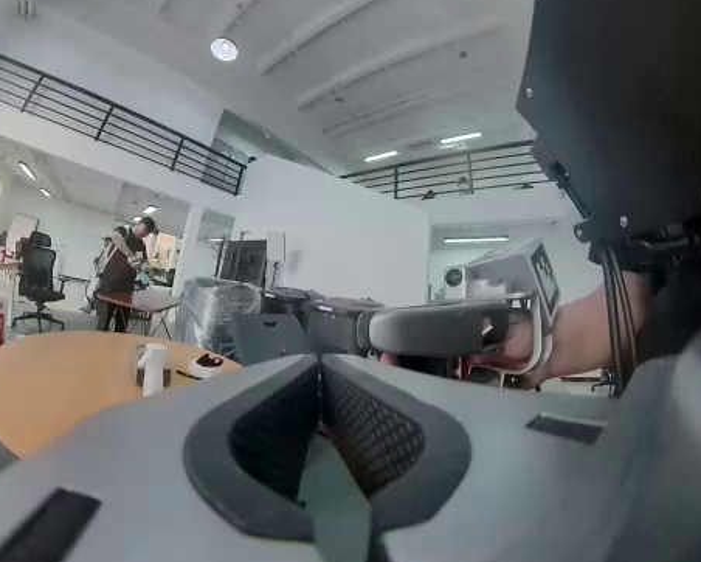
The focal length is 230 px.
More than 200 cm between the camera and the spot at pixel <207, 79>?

Yes.

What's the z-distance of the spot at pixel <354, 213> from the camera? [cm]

374.9 cm.

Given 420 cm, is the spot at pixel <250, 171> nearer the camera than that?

No.

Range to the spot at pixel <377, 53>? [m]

4.617 m.

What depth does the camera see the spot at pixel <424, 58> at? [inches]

177.8 in.

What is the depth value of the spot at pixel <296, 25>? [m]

3.678 m.

